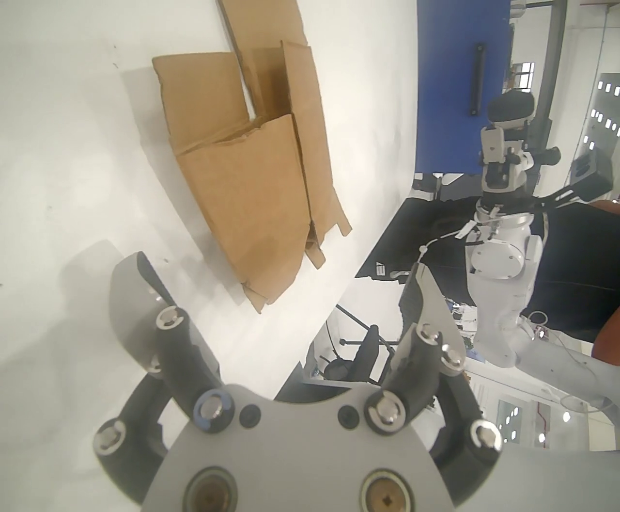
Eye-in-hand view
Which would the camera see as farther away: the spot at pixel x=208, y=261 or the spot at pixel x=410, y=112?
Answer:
The spot at pixel x=410, y=112
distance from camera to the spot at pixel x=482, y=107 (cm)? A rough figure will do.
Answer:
46 centimeters
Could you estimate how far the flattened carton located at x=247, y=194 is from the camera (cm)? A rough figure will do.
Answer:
14 centimeters
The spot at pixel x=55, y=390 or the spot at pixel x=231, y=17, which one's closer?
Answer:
The spot at pixel x=55, y=390
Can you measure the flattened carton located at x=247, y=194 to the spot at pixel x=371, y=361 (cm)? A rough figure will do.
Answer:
168 centimeters
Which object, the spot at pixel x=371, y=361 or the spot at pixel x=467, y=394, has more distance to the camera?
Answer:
The spot at pixel x=371, y=361
